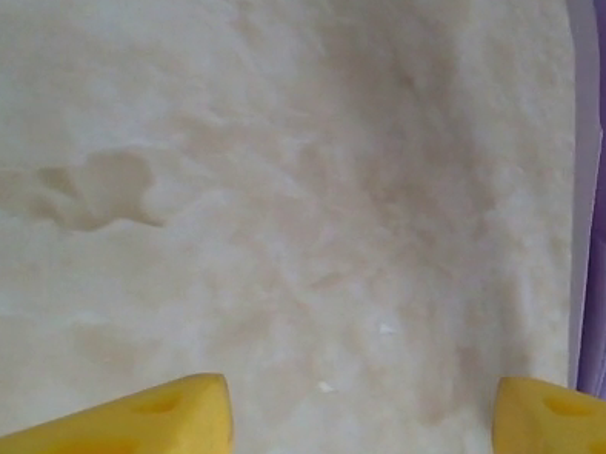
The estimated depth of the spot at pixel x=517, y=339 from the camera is 42.2 centimeters.
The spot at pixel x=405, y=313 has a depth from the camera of 32.4 centimeters.
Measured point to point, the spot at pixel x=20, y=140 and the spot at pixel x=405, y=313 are 20.8 centimeters apart.
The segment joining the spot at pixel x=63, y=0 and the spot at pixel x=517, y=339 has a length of 35.4 centimeters.
